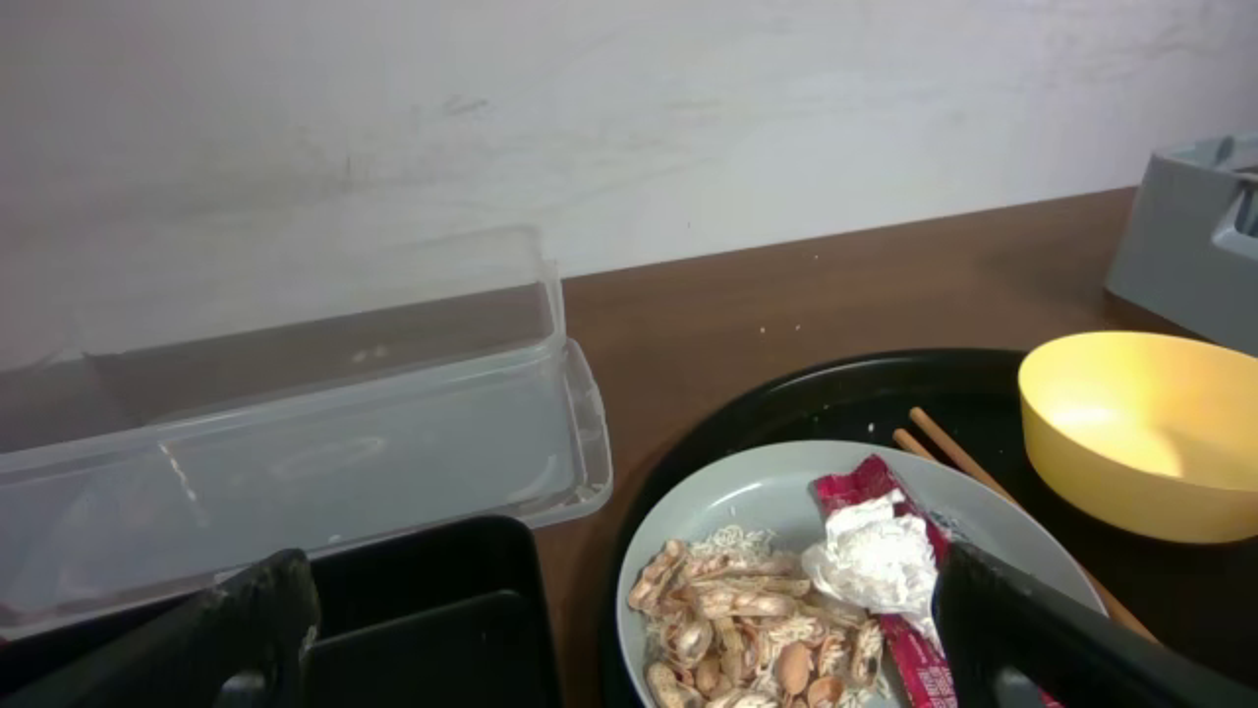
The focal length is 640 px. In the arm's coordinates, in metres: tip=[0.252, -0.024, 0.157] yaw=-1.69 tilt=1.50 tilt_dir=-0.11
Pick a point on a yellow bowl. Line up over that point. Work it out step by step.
Yellow bowl: pixel (1137, 400)
Spot straight below the gripper: below the picture
Offset right in the picture ≈ 0.260 m
Offset up in the picture ≈ 0.220 m
Picture right, in the arm's axes = (cos(yaw), sin(yaw)) = (cos(-1.69), sin(-1.69)) = (-0.119, -0.993)
Picture up, in the arm's axes = (-sin(yaw), cos(yaw)) = (0.993, -0.119)
Move = offset right × picture right + offset up × picture up = 0.260 × (-0.119, -0.993) + 0.220 × (0.993, -0.119) = (0.188, -0.284) m
New position = tip + move = (0.252, -0.024) + (0.188, -0.284) = (0.440, -0.308) m
Distance to move = √(0.188² + (-0.284)²) = 0.341 m
Already lined up (within 0.02 m)? 0.341 ≥ 0.02, so no
